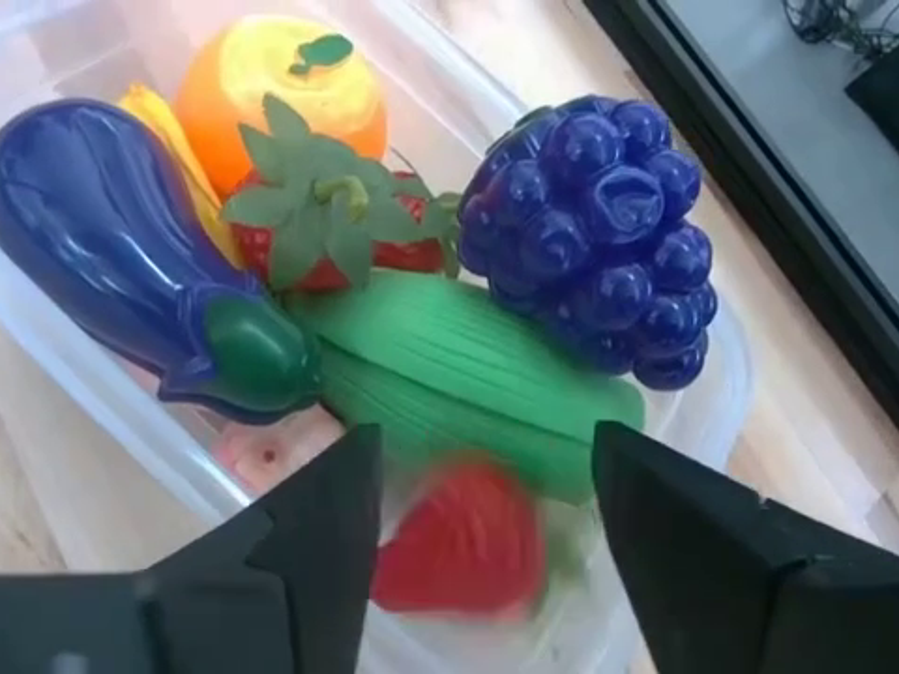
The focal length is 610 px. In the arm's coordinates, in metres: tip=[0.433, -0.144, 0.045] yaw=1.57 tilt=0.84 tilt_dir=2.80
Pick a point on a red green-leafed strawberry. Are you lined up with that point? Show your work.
Red green-leafed strawberry: at (459, 564)
Going straight down, the gripper lands at: (446, 467)
Error right in the picture ≈ 0.005 m
Error up in the picture ≈ -0.019 m
Picture right, in the arm's axes = (cos(yaw), sin(yaw)) = (cos(1.57), sin(1.57)) = (0.001, 1.000)
Picture up, in the arm's axes = (-sin(yaw), cos(yaw)) = (-1.000, 0.001)
Move = error right * picture right + error up * picture up = 0.005 * (0.001, 1.000) + (-0.019) * (-1.000, 0.001) = (0.019, 0.005) m
Goal = tip + move = (0.433, -0.144) + (0.019, 0.005) = (0.452, -0.139) m
Distance to move = sqrt(0.019^2 + 0.005^2) = 0.01965 m
Lined up (within 0.02 m)? 0.01965 < 0.02, so yes
